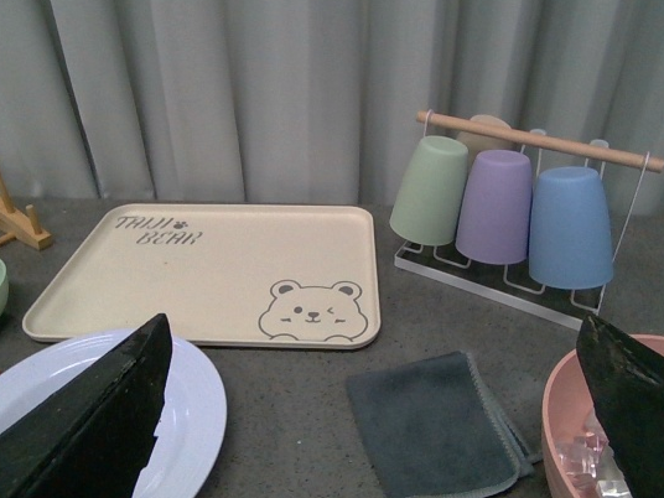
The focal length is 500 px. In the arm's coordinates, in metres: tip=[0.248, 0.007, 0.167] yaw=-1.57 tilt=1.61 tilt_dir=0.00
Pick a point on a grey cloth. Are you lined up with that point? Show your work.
Grey cloth: pixel (442, 445)
Spot straight below the gripper: below the image
Offset right in the image ≈ 0.079 m
Offset up in the image ≈ 0.184 m
Image right, in the arm's axes = (cos(yaw), sin(yaw)) = (cos(-1.57), sin(-1.57)) = (0.001, -1.000)
Image up, in the arm's axes = (-sin(yaw), cos(yaw)) = (1.000, 0.001)
Move = offset right × image right + offset up × image up = 0.079 × (0.001, -1.000) + 0.184 × (1.000, 0.001) = (0.184, -0.079) m
Target = tip + move = (0.248, 0.007) + (0.184, -0.079) = (0.432, -0.072) m
Distance to move = √(0.184² + (-0.079)²) = 0.200 m
Lined up (within 0.02 m)? 0.200 ≥ 0.02, so no
